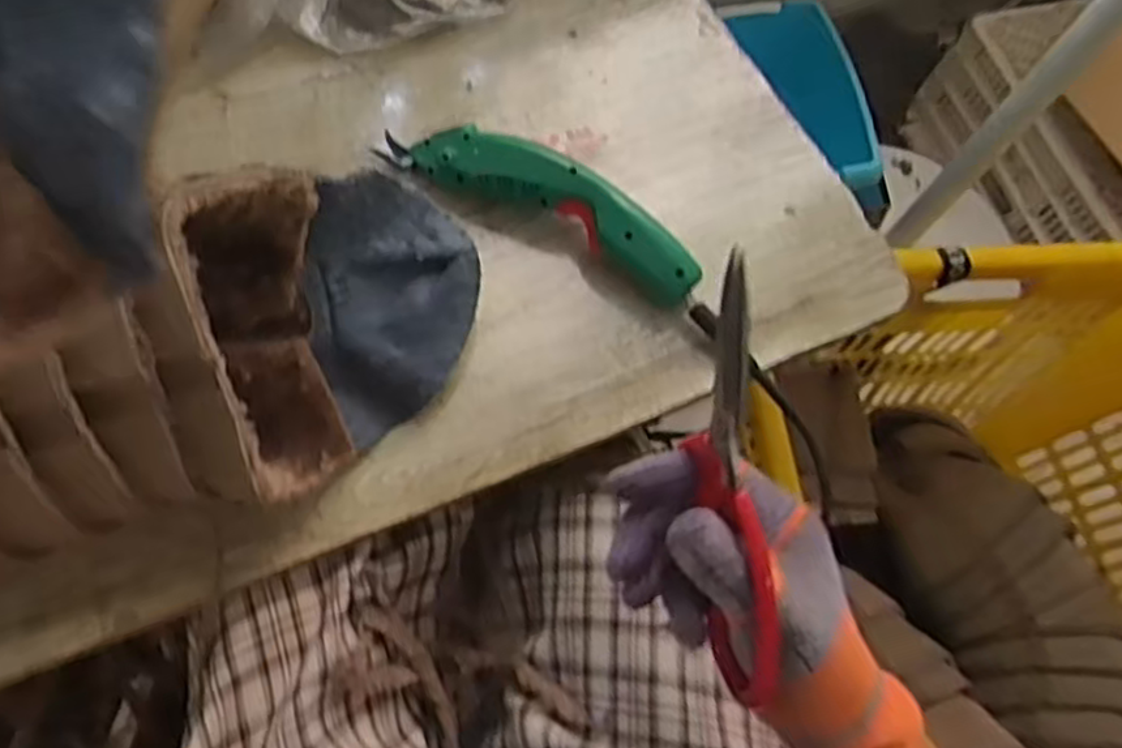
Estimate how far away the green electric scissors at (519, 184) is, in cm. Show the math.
Opposite edges: (388, 132), (693, 293)
Real size parallel to the image plane ≈ 24.0 cm
Size in pixels = sqrt((693 - 388)^2 + (293 - 132)^2) = 345 px
Focal length ≈ 860 px
Distance = focal length * real size / size in pixels = 860 * 24.0 / 345 = 59.8 cm
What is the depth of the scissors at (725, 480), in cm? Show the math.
Opposite edges: (725, 270), (766, 705)
Real size parallel to the image plane ≈ 17.3 cm
Size in pixels = sqrt((766 - 725)^2 + (705 - 270)^2) = 437 px
Distance = focal length * real size / size in pixels = 860 * 17.3 / 437 = 34.0 cm
